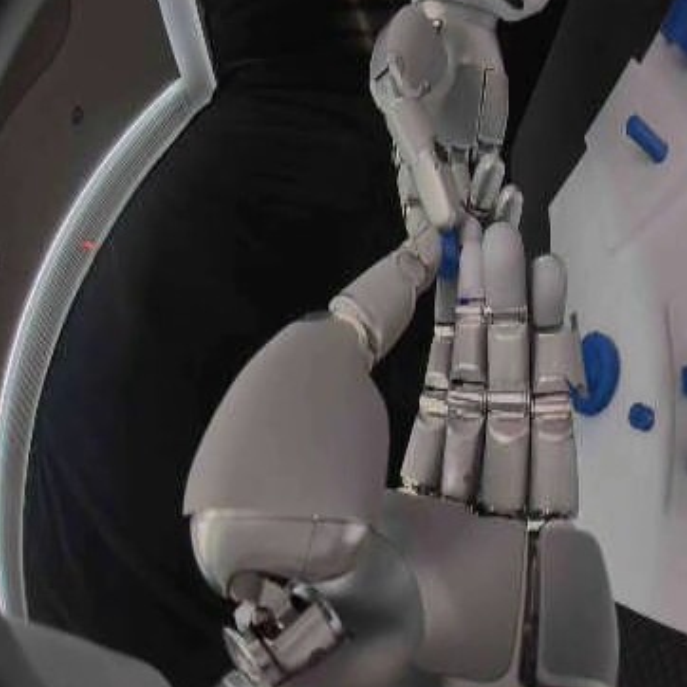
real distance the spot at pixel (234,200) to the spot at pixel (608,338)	1229 millimeters
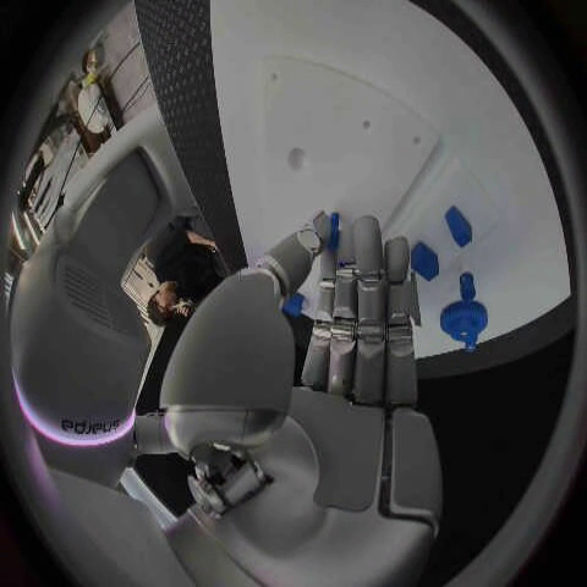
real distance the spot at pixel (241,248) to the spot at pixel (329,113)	225 millimeters
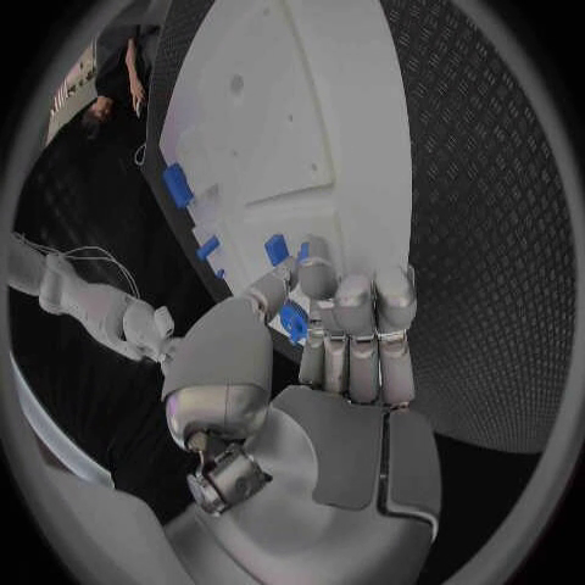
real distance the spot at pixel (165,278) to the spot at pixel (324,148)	789 millimeters
